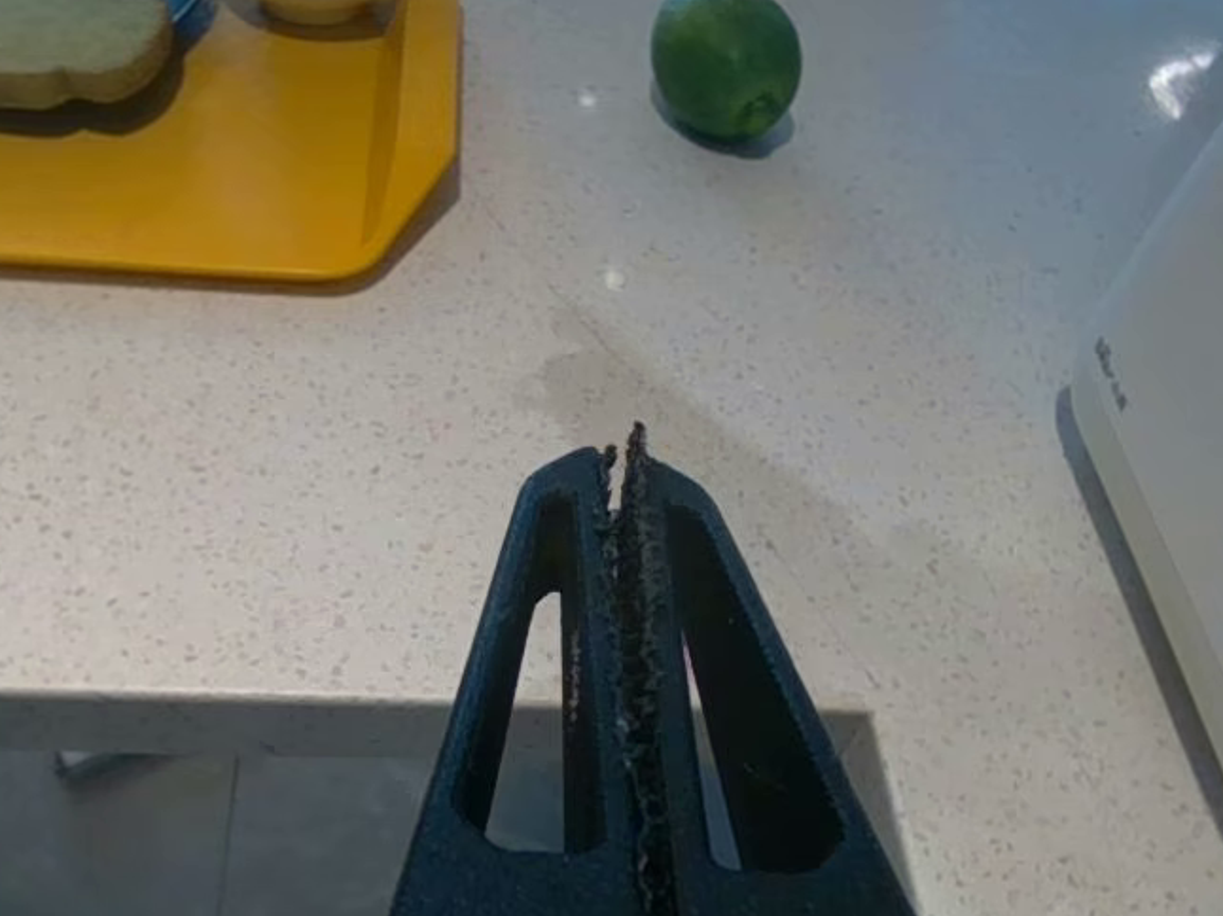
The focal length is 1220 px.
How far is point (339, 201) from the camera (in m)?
0.534
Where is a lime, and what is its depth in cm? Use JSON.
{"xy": [726, 36], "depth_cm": 55.3}
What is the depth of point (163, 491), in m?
0.426
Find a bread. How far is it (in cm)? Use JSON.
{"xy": [27, 42], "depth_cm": 52.8}
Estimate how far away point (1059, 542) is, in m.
0.450
